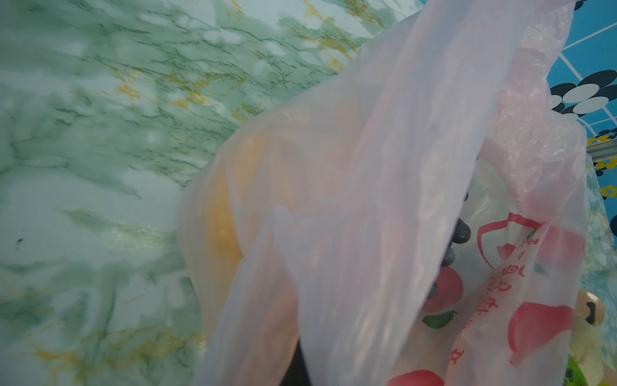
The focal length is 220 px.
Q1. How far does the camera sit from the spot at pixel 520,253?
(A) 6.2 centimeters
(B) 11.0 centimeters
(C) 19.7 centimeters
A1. C

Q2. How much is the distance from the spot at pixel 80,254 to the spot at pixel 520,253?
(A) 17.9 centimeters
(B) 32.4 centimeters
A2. B

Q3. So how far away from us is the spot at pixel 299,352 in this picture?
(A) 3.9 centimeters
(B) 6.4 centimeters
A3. B

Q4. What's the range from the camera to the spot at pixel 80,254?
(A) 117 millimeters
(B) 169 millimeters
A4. A

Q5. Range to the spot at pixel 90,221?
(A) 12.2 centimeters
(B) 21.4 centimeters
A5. A

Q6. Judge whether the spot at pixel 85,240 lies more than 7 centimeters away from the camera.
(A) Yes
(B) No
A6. A

